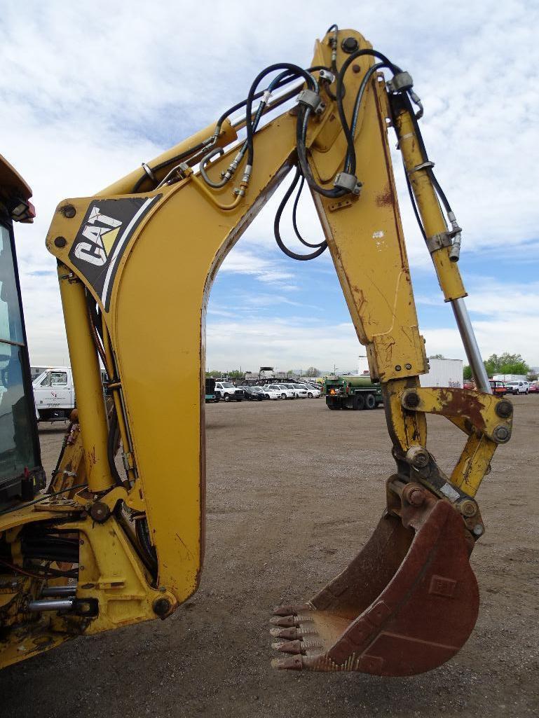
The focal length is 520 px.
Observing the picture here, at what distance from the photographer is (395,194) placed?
2.68 m

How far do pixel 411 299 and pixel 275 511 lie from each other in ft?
14.5

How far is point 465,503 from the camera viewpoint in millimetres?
2461

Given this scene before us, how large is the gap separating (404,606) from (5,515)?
6.20 ft

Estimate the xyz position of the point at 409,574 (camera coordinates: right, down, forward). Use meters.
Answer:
(0.59, 0.91, 2.17)

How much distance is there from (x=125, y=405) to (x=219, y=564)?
2.73 metres

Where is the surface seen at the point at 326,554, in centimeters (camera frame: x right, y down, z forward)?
(53, 183, 485)

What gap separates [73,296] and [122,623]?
1586mm

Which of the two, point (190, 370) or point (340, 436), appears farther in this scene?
point (340, 436)

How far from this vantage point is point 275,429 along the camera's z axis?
53.1 ft

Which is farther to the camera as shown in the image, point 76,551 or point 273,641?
point 273,641

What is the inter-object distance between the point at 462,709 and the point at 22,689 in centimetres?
231

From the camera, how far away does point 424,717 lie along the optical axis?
2.52 meters

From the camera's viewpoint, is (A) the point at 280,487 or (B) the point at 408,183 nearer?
(B) the point at 408,183

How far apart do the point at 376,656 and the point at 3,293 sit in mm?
2528

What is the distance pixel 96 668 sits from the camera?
3.00 m

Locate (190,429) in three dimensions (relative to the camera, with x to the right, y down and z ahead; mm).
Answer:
(-371, 331, 2443)

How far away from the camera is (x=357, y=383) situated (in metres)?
26.0

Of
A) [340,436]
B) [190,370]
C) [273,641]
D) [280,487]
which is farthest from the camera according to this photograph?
[340,436]

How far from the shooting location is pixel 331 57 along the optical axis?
2697mm

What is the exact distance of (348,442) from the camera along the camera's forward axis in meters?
12.9

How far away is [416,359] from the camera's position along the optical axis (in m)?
2.62

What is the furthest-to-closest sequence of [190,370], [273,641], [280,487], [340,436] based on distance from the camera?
[340,436] → [280,487] → [273,641] → [190,370]
